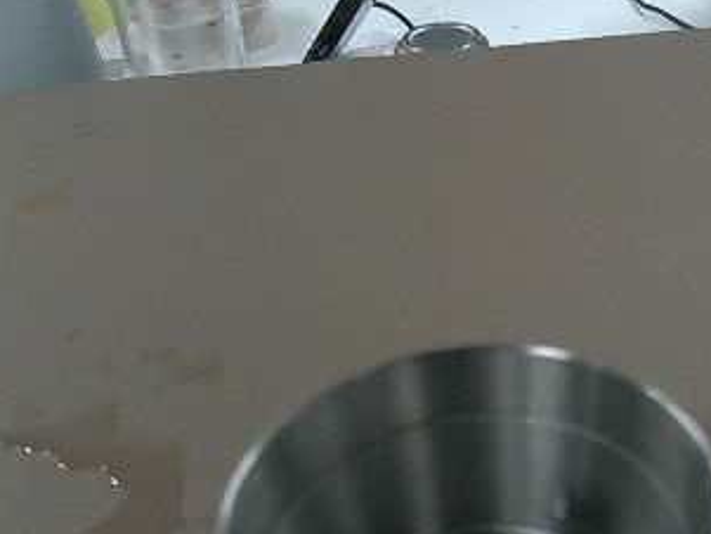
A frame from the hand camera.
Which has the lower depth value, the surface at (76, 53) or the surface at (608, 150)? the surface at (608, 150)
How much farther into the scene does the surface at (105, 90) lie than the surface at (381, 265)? 14.7 centimetres
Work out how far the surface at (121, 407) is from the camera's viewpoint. 31.1 centimetres
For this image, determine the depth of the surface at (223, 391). 31.1 centimetres
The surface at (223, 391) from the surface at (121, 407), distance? 2.7 centimetres
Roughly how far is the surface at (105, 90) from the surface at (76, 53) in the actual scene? 7.6 centimetres
